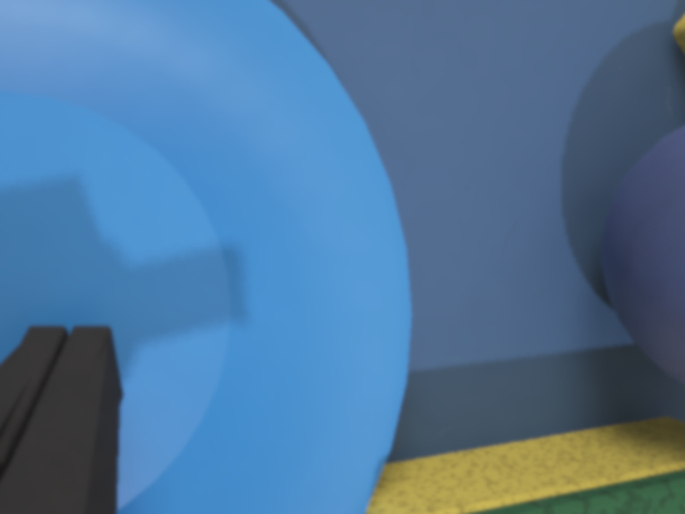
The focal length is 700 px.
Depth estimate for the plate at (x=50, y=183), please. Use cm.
12.9 cm.
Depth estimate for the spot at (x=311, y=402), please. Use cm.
14.2 cm.
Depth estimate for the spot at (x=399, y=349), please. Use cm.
14.2 cm.
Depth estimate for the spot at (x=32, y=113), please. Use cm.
12.7 cm.
